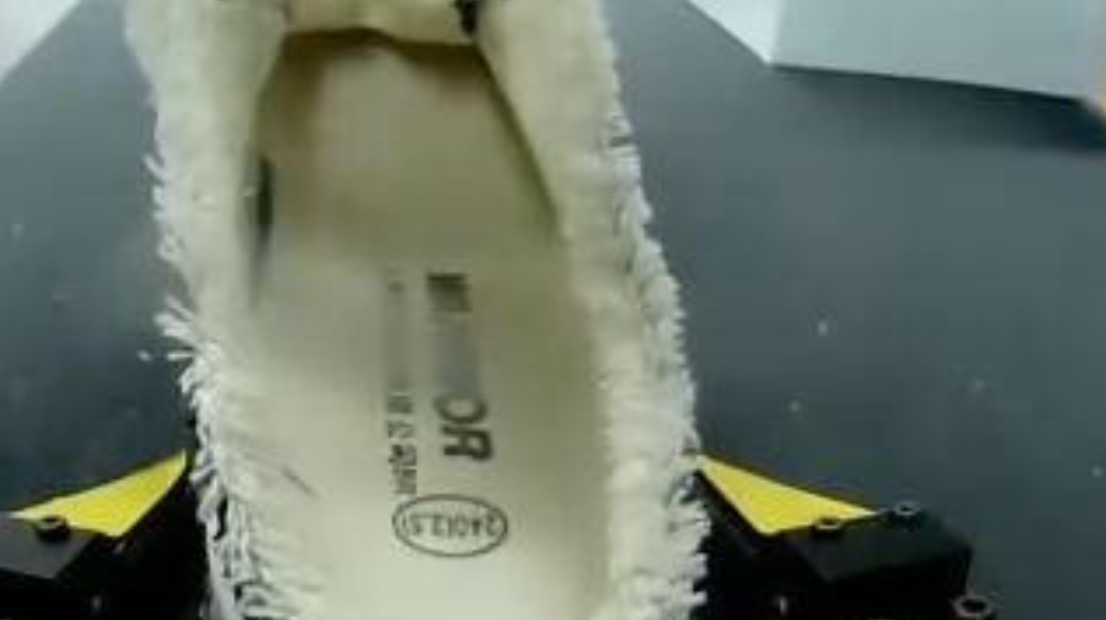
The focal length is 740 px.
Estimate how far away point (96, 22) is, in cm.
36.0
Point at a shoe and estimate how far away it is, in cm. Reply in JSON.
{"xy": [362, 611], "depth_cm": 8.8}
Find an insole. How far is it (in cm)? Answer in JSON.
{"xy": [495, 600], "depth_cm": 9.2}
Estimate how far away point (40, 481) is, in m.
0.128
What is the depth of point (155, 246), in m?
0.195
